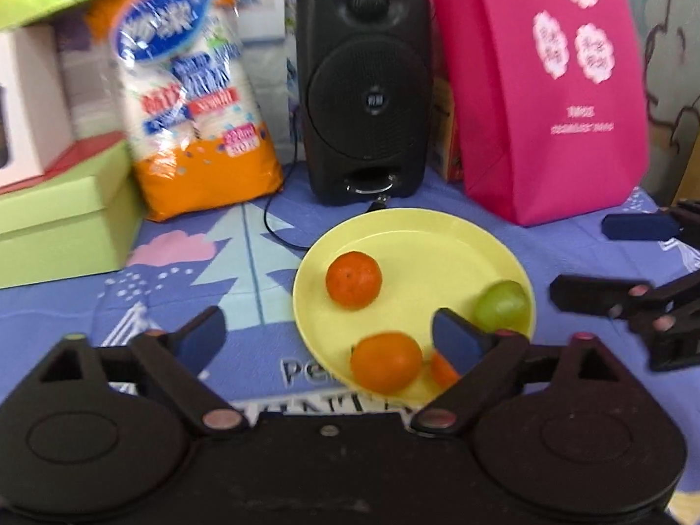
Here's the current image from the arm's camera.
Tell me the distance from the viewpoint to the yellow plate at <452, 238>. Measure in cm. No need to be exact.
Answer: Roughly 32 centimeters
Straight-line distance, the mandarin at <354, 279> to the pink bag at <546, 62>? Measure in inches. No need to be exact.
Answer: Roughly 11 inches
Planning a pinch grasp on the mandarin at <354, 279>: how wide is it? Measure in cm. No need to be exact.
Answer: Roughly 4 centimeters
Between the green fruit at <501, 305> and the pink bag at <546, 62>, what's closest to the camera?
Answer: The green fruit
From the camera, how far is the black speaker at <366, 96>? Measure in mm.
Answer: Roughly 312 millimeters
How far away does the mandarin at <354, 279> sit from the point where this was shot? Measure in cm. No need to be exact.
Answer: Roughly 26 centimeters
